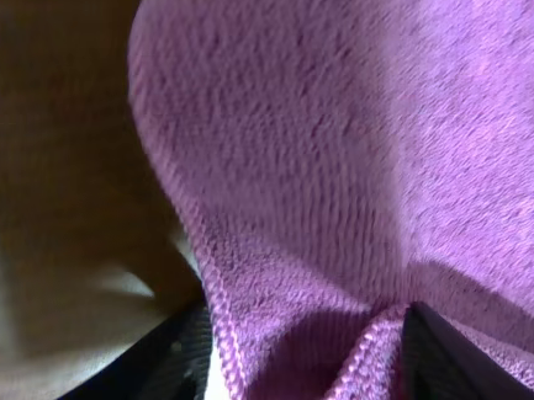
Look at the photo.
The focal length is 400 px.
### Can you tell me how I should move the hand, sideways, vertically and forward or back, to get to the cloth at (423, 142) in centimetres? Count right and up and forward as positive.
(+3.1, +3.6, +2.4)

